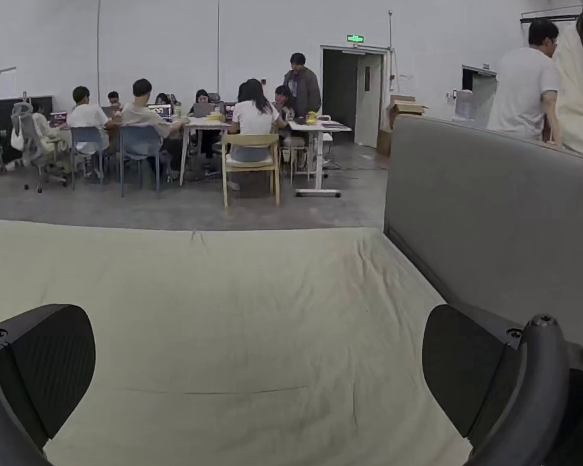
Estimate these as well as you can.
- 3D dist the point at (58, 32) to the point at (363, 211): 665 centimeters
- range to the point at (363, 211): 297 centimeters
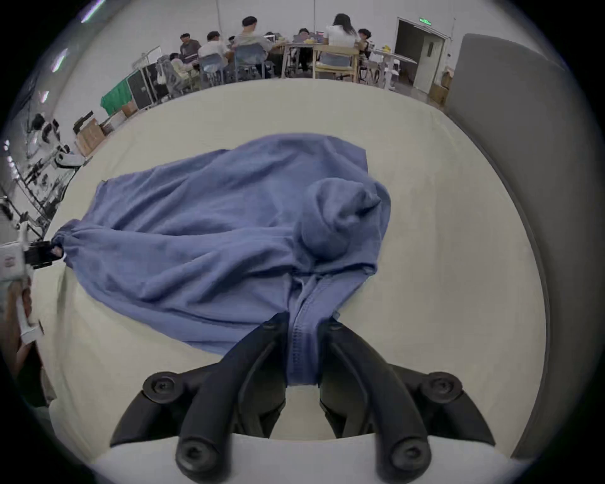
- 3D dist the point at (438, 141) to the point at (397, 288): 45 centimeters
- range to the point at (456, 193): 24 centimeters
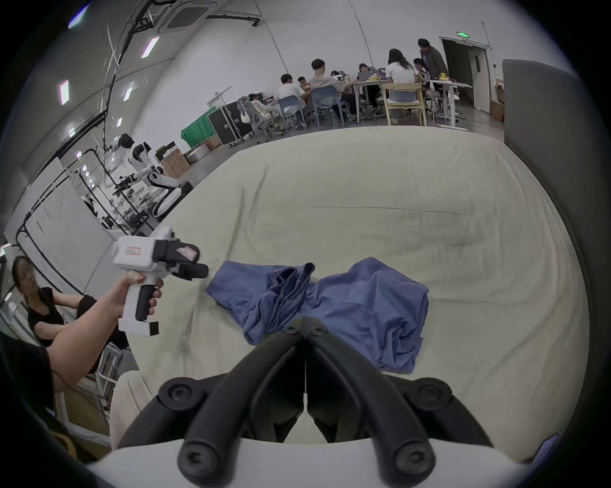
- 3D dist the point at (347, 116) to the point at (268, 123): 161 centimeters
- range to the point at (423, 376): 18 centimeters
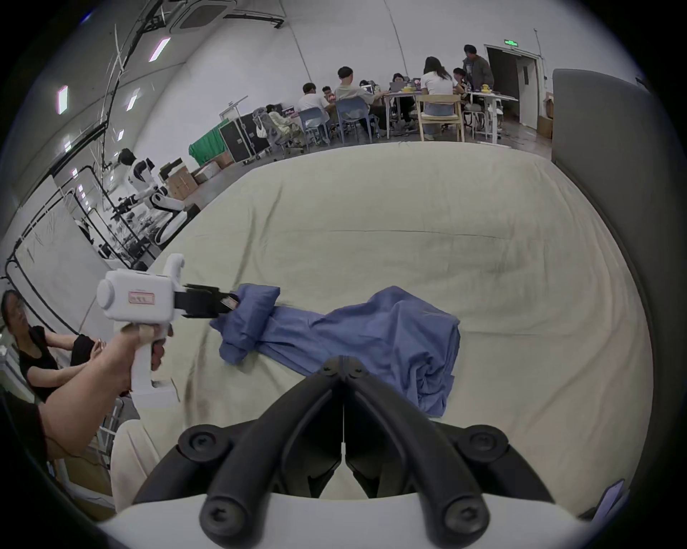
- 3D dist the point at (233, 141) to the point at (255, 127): 67 centimeters
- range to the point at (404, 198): 51 centimeters
